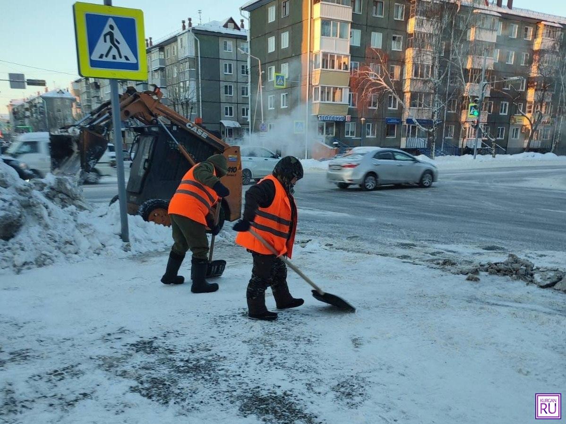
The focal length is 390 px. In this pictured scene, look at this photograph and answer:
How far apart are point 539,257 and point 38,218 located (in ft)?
23.4

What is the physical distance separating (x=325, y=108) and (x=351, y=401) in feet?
108

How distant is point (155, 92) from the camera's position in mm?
7059

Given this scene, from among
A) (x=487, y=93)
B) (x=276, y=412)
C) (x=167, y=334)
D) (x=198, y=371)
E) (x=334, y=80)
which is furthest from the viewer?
(x=487, y=93)

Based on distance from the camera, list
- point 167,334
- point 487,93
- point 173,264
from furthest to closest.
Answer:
point 487,93
point 173,264
point 167,334

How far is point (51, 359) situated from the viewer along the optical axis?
9.12 ft

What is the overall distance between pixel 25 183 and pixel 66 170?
5.94 ft

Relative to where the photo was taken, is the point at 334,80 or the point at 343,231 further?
the point at 334,80

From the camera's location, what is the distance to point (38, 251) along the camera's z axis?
4867mm

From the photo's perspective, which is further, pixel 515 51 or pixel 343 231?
pixel 515 51

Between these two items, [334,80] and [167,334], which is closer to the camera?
[167,334]

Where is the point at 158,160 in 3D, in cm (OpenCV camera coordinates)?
(-222, -92, 700)

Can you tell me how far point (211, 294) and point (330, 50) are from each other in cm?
3272

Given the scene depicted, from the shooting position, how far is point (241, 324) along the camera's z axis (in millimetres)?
3463

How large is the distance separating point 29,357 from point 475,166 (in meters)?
30.1

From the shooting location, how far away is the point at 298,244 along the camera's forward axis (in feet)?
21.2

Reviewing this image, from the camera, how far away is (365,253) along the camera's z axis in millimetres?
6043

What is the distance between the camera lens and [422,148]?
1532 inches

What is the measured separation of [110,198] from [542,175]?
852 inches

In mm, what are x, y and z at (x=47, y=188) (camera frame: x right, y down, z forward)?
(-3602, -366, 5992)

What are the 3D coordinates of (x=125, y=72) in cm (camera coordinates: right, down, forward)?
(-210, -186, 522)

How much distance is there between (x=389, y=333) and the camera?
3.29 m

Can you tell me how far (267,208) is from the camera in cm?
347
